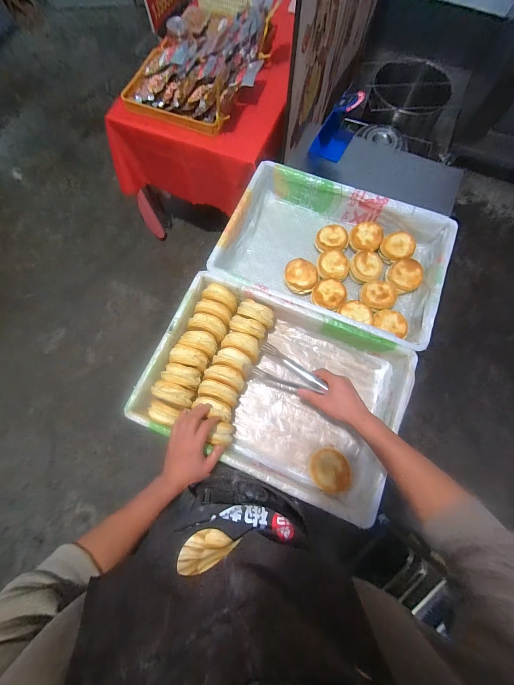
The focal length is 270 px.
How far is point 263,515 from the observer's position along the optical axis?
1.291 feet

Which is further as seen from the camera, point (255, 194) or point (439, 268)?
point (255, 194)

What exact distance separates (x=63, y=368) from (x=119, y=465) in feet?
2.21

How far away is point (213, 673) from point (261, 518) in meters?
0.22

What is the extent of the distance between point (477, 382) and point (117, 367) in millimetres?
2268

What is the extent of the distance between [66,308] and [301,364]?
158.8 cm

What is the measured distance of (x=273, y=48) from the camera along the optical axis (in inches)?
50.39

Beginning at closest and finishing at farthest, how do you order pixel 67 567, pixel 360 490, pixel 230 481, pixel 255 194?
pixel 67 567 < pixel 230 481 < pixel 360 490 < pixel 255 194

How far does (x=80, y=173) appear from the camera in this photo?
2004mm

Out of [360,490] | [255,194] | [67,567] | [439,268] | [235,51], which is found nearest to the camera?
[67,567]

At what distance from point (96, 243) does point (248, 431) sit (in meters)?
1.78

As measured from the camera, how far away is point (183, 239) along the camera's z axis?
1.82 m

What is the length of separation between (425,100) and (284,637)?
98.50 inches

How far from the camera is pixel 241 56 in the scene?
115.7 centimetres

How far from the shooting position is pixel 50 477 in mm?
1510

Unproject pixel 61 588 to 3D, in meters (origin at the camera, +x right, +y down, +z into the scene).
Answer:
(-0.245, 0.309, 0.333)

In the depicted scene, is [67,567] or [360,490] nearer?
[67,567]

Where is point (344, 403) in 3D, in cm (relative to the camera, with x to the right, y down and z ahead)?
(18.9, 13.0, 56.8)

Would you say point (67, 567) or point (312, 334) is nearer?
point (67, 567)

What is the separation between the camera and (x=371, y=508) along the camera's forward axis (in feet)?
1.84

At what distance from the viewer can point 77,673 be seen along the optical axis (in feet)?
0.62

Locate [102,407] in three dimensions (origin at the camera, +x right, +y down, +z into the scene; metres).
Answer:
(-0.909, 0.383, 1.557)

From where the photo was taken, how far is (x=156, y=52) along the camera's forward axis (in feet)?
3.84
